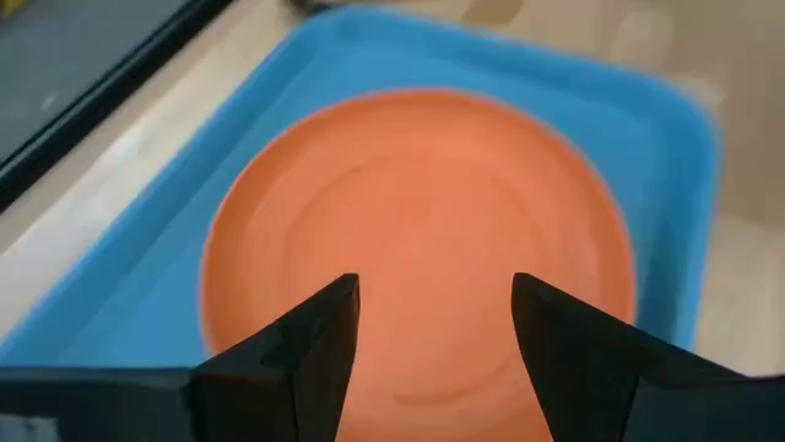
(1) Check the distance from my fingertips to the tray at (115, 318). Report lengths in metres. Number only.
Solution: 0.253
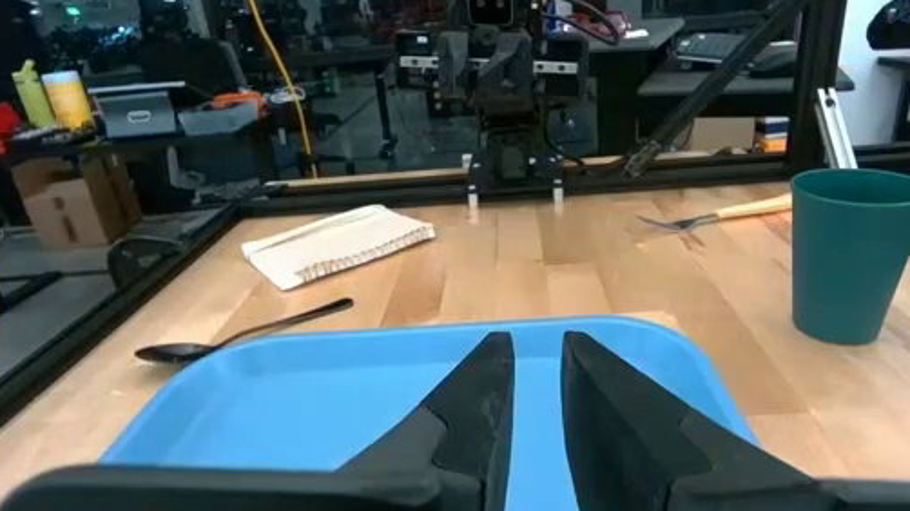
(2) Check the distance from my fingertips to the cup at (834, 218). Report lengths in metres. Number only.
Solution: 0.355
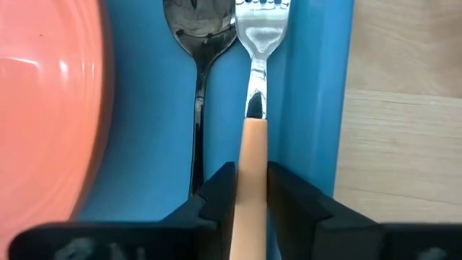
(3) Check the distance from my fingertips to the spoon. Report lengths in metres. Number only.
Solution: 0.076
